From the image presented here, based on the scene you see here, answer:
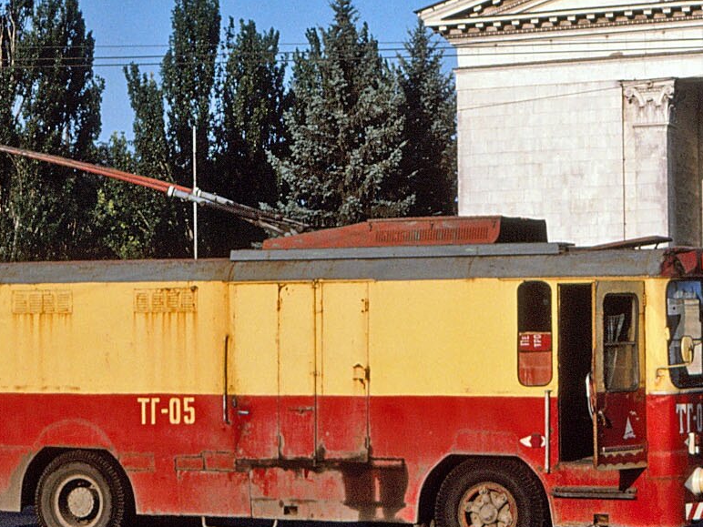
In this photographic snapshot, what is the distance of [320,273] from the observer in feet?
52.9

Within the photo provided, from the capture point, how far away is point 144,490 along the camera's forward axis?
1663cm

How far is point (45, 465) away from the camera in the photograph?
17.4 meters

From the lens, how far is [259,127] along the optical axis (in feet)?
198

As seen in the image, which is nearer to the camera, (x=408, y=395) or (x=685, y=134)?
(x=408, y=395)

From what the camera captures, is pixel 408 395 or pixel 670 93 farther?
pixel 670 93

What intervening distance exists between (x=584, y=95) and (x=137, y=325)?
33.9 metres

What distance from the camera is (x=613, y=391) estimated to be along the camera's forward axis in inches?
591

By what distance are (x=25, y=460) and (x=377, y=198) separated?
1573 inches

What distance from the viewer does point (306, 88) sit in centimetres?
5840

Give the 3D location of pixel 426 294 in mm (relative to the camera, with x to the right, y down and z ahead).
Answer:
(692, 285, 15618)

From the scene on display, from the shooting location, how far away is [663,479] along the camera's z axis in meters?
14.6

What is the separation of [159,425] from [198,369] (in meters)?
0.68

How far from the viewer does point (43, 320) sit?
17.2 metres

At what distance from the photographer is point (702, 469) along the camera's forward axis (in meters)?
14.9

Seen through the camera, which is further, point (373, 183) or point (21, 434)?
point (373, 183)

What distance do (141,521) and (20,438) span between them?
1.53 m

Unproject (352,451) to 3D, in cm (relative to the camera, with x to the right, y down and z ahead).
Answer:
(1, 175, 1574)

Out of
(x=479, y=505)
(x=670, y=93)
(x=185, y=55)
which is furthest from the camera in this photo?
(x=185, y=55)

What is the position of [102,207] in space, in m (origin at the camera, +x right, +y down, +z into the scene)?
(-10.37, -2.35, 70.80)

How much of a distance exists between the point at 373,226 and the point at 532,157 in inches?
1329

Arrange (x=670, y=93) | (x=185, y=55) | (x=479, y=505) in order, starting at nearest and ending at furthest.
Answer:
(x=479, y=505) < (x=670, y=93) < (x=185, y=55)

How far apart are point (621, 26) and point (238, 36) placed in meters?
17.1
